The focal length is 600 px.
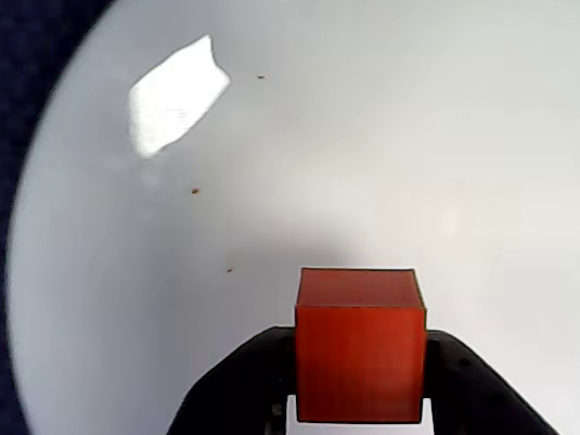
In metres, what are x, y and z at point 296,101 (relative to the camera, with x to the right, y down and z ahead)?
(0.001, -0.028, 0.141)

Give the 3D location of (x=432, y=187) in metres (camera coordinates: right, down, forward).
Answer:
(0.033, -0.007, 0.135)

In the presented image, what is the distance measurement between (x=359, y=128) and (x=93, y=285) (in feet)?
0.290

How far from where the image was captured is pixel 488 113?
5.04 inches

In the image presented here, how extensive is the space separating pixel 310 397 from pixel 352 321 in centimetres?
1.5

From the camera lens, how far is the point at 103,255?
0.162 metres

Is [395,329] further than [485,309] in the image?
No

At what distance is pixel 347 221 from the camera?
0.143m

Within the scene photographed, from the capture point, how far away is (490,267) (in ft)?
0.442

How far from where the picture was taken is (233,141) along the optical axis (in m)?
0.147

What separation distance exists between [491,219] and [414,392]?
0.054 m

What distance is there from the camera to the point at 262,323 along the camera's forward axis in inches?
6.10

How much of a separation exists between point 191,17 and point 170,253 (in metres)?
0.063

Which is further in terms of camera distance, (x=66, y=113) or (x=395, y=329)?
(x=66, y=113)

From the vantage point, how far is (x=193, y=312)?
161 millimetres

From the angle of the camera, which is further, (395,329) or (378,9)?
(378,9)

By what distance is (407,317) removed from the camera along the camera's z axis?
9.4cm

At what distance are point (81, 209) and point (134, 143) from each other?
2.6 cm

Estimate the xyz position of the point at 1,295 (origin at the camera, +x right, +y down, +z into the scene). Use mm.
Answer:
(-91, 24, 162)

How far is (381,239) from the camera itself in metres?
0.142
